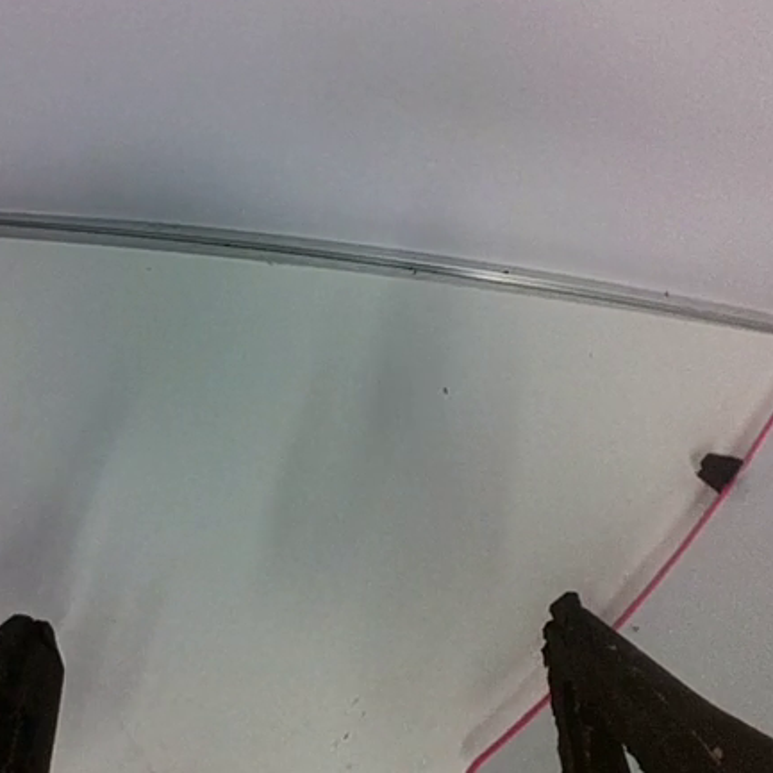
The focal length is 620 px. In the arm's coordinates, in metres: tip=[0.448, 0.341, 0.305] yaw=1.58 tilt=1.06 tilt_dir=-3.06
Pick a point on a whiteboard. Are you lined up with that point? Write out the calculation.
Whiteboard: pixel (295, 500)
Spot straight below the gripper: (364, 695)
Error right in the picture: about -0.043 m
Error up in the picture: about 0.137 m
Picture right, in the arm's axes = (cos(yaw), sin(yaw)) = (cos(1.58), sin(1.58)) = (-0.009, 1.000)
Picture up, in the arm's axes = (-sin(yaw), cos(yaw)) = (-1.000, -0.009)
Move = error right * picture right + error up * picture up = -0.043 * (-0.009, 1.000) + 0.137 * (-1.000, -0.009) = (-0.137, -0.044) m
Goal = tip + move = (0.448, 0.341) + (-0.137, -0.044) = (0.311, 0.297) m
Distance to move = sqrt((-0.137)^2 + (-0.044)^2) = 0.144 m
Lined up (within 0.02 m)? 0.144 >= 0.02, so no
